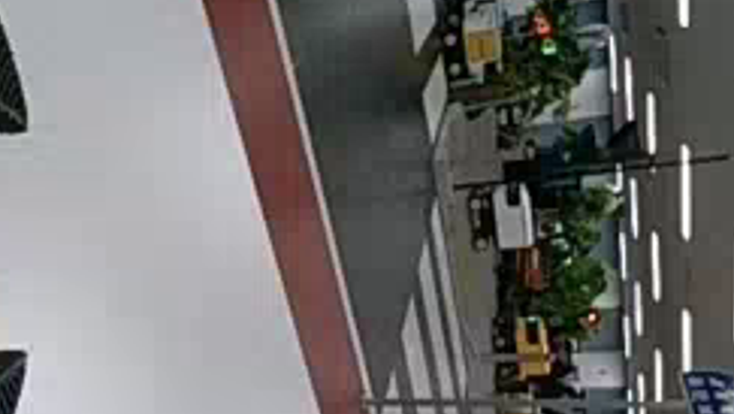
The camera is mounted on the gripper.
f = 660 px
The range from the camera to the spot at (80,373) is 0.31 metres.
From where the picture was taken, the spot at (705,146) is about 7.57 metres away.
Along the camera's viewing axis, the spot at (131,80) is 0.38 metres out.
The distance between the lens and the spot at (690,95) is 7.97 metres.
The estimated depth of the spot at (234,43) from the camera is 2.54 metres.
In this image, the depth of the spot at (360,104) is roughly 4.31 metres.
The photo places the spot at (282,116) at a depth of 2.96 metres.
